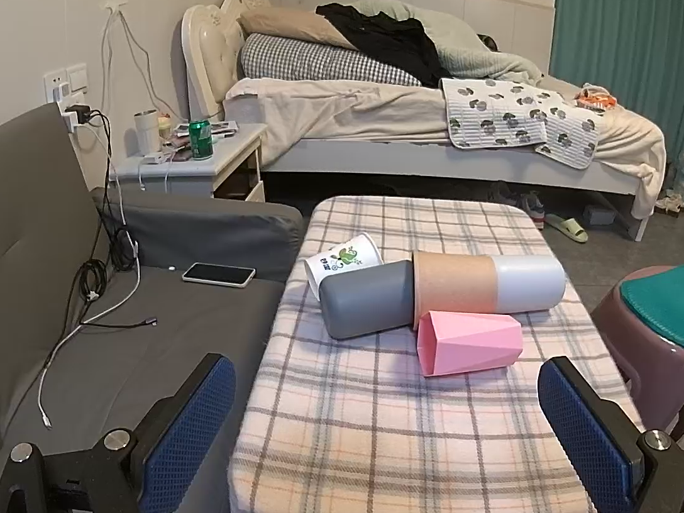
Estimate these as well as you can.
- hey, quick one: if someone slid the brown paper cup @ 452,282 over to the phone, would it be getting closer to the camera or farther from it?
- Farther
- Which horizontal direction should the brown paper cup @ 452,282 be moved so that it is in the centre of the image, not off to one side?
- Left
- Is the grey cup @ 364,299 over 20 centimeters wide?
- Nope
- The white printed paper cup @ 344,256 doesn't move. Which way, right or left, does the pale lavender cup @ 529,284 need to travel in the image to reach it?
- Left
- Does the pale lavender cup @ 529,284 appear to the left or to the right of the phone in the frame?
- Right
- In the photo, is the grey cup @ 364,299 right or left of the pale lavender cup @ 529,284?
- Left
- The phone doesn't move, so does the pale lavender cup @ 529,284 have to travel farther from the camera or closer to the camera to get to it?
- Farther
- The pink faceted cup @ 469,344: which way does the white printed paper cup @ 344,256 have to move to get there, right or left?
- Right
